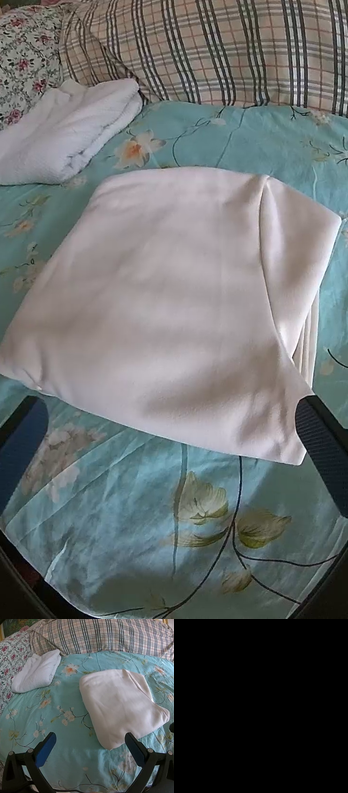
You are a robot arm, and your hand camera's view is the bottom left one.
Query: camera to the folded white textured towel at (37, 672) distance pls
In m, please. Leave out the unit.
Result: 0.387
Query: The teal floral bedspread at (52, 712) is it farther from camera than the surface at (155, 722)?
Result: Yes.
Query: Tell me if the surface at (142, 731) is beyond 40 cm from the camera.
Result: No.
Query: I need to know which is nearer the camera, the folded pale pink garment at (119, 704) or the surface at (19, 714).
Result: folded pale pink garment at (119, 704)
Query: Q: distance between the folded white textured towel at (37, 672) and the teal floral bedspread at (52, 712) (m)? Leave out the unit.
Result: 0.280
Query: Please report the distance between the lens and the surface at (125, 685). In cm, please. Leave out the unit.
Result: 27.4
